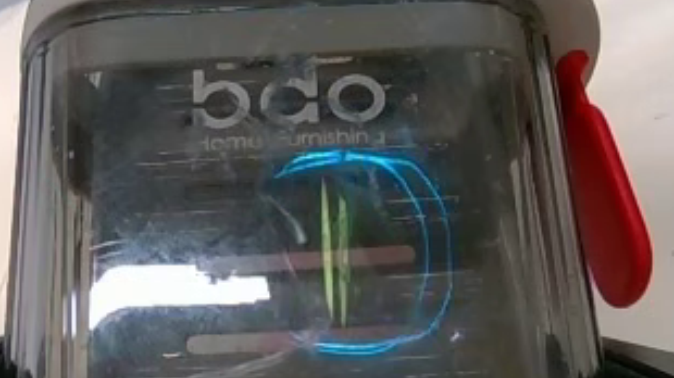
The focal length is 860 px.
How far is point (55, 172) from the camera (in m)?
0.097
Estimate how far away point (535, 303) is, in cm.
9.0
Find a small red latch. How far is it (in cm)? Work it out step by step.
Position in the image: (614, 229)
Endpoints: (571, 53), (631, 302)
Size in the image = sqrt((631 - 571)^2 + (302 - 53)^2) = 256 px
True size: about 3.2 cm
Distance from the camera = focal length * true size / size in the image = 860 * 3.2 / 256 = 10.8 cm
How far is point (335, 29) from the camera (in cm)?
9.6
